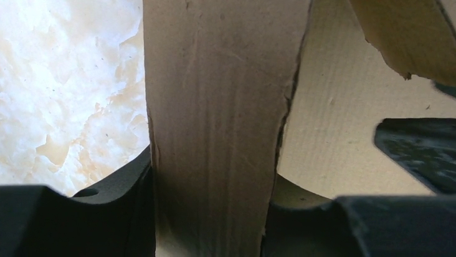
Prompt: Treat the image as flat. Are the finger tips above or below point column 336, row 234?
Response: above

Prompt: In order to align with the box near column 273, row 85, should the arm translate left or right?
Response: right

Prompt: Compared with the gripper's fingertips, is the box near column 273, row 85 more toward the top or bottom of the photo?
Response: top

